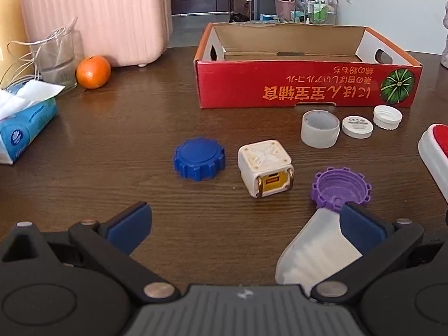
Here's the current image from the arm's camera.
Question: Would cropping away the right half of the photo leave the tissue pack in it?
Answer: Yes.

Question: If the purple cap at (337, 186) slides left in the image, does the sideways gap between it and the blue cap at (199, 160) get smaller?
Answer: Yes.

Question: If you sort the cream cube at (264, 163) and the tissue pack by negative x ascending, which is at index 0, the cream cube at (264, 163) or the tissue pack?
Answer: The cream cube.

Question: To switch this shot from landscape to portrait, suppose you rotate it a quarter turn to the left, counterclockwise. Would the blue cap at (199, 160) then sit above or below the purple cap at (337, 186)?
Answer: Below.

